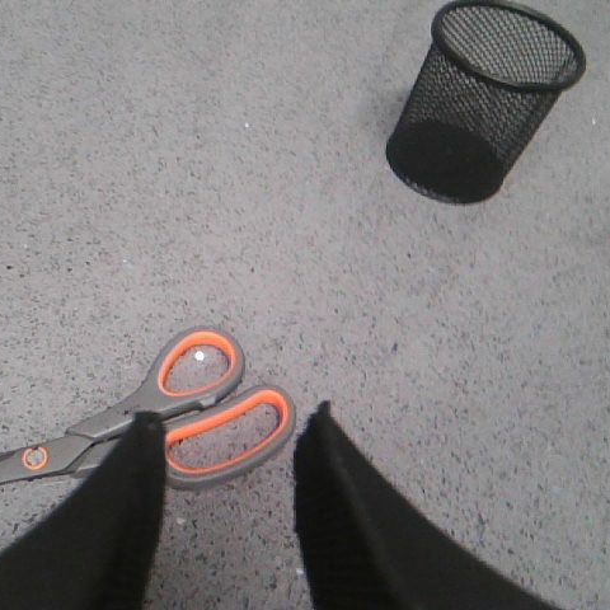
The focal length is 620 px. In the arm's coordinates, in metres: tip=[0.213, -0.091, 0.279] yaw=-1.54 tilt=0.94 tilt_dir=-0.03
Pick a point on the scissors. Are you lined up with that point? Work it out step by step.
Scissors: at (73, 454)
Spot straight below the gripper: (182, 590)
Offset right in the picture ≈ -0.052 m
Offset up in the picture ≈ 0.053 m
Picture right, in the arm's axes = (cos(yaw), sin(yaw)) = (cos(-1.54), sin(-1.54)) = (0.031, -1.000)
Picture up, in the arm's axes = (-sin(yaw), cos(yaw)) = (1.000, 0.031)
Move = offset right × picture right + offset up × picture up = -0.052 × (0.031, -1.000) + 0.053 × (1.000, 0.031) = (0.051, 0.054) m
New position = tip + move = (0.213, -0.091) + (0.051, 0.054) = (0.264, -0.037) m
Distance to move = √(0.051² + 0.054²) = 0.074 m
Lined up (within 0.02 m)? 0.074 ≥ 0.02, so no
